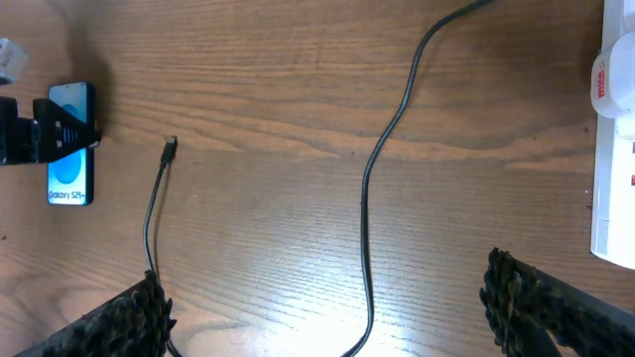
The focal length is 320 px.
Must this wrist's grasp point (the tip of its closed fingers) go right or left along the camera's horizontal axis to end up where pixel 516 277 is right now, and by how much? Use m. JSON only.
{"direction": "right", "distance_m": 0.050}

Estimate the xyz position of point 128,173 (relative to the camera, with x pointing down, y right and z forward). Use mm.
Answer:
(-5, -223, 384)

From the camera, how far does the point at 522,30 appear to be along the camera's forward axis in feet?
0.841

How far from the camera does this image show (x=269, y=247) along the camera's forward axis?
324 mm

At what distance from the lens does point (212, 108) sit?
1.140ft

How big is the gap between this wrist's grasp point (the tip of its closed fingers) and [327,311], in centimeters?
22.9

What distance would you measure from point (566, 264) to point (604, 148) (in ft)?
0.296

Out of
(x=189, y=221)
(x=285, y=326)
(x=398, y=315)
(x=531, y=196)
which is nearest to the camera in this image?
(x=531, y=196)

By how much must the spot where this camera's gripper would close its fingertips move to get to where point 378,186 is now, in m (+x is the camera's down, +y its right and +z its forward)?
(-0.026, 0.058, 0.196)

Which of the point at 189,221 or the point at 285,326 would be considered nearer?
the point at 285,326

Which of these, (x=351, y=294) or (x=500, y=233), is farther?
(x=351, y=294)

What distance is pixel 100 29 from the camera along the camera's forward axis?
40.2 centimetres

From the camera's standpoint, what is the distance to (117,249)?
0.389 meters

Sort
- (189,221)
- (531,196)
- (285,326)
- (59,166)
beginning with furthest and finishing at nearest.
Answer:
1. (59,166)
2. (189,221)
3. (285,326)
4. (531,196)

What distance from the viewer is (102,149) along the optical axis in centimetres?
39.8

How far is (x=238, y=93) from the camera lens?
0.337 m

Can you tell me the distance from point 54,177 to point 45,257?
0.113 metres

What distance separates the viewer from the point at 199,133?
35.2 centimetres

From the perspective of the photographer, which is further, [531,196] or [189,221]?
[189,221]

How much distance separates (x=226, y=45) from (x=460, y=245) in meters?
0.303

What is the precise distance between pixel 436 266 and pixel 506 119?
13.4cm

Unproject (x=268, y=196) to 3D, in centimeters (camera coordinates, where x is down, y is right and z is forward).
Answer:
(2.0, -4.7, 32.5)

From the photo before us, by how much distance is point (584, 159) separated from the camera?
0.242 meters

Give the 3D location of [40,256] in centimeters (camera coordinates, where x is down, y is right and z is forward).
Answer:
(10.8, -37.2, 43.2)

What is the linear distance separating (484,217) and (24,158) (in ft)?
1.445

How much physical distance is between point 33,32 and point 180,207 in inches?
13.60

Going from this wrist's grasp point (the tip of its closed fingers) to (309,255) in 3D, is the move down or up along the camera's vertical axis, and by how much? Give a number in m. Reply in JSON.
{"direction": "down", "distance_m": 0.041}
